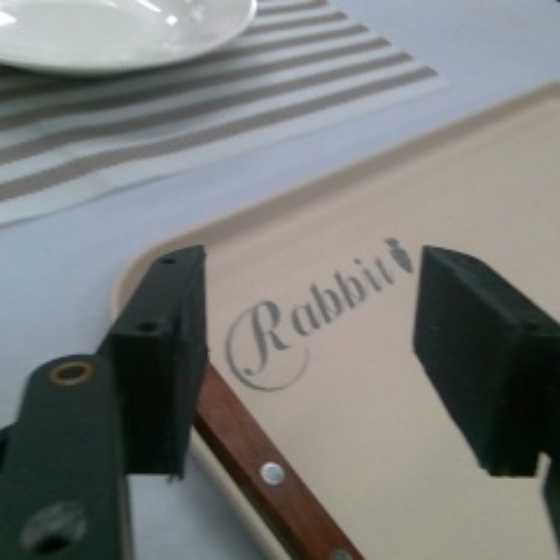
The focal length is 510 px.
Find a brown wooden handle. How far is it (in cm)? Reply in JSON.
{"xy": [304, 528], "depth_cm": 12.9}
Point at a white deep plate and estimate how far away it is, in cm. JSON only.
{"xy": [50, 36], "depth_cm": 28.4}
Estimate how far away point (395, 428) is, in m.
0.17
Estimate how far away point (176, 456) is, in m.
0.08
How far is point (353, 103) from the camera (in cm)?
30.9
